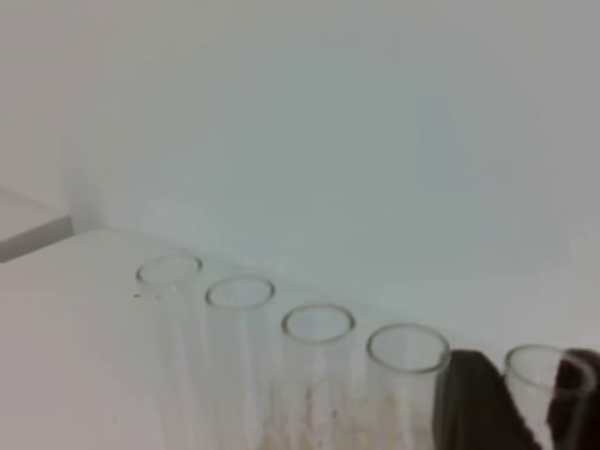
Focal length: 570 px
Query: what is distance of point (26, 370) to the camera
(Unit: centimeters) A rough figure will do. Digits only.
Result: 37
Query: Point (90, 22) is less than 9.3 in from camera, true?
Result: No.
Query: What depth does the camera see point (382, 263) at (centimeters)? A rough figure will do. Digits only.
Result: 41
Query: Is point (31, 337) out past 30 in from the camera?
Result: No.
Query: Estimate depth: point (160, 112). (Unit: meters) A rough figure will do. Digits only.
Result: 0.49
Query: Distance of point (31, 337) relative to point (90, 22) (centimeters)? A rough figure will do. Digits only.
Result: 27
